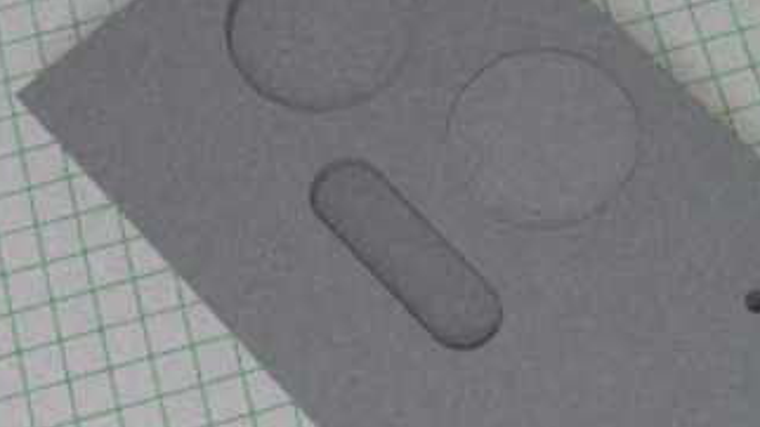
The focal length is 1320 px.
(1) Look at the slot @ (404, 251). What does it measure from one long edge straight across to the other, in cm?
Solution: around 1.9 cm
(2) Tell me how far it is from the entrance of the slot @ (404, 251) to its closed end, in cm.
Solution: around 0.7 cm
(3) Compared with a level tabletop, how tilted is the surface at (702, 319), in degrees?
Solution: around 0°
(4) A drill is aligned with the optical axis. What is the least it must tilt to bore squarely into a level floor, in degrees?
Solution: around 20°
